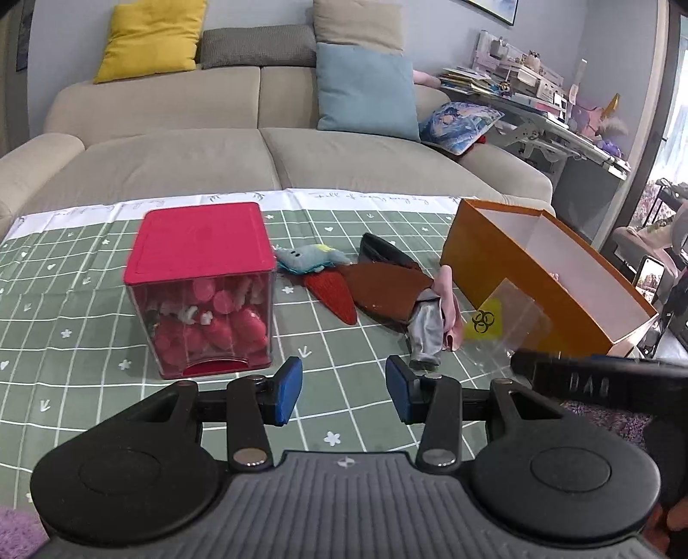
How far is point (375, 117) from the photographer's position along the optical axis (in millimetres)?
1130

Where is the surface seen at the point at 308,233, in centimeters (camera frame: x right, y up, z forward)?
(-5.8, 8.5, 51.2)

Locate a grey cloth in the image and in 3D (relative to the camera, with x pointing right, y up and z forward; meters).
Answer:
(425, 330), at (0.088, -0.048, 0.335)

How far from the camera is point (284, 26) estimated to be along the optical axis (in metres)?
1.044

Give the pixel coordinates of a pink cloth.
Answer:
(449,301)

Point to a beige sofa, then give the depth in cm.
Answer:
(258,151), 82.8 cm

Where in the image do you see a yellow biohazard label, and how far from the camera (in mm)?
(487, 320), 338 mm

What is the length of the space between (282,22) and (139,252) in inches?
57.79

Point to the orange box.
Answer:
[537,279]

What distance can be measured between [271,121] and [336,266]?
1013mm

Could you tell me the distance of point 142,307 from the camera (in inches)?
7.61

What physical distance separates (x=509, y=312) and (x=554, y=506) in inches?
12.83

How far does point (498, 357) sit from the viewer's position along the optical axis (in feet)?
1.110

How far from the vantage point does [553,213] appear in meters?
1.022

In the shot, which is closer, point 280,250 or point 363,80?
point 280,250

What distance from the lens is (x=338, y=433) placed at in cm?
25.6

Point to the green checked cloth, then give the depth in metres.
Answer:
[86,267], 0.356 metres

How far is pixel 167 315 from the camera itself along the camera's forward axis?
0.209m

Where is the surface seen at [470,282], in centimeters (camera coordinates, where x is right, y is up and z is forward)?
(18.1, 0.6, 43.7)

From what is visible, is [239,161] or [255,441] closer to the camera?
[255,441]

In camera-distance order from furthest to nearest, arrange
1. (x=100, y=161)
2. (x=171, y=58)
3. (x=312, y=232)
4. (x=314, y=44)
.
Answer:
1. (x=314, y=44)
2. (x=171, y=58)
3. (x=100, y=161)
4. (x=312, y=232)

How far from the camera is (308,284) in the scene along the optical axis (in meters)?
0.395

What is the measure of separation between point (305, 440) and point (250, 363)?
0.278 feet
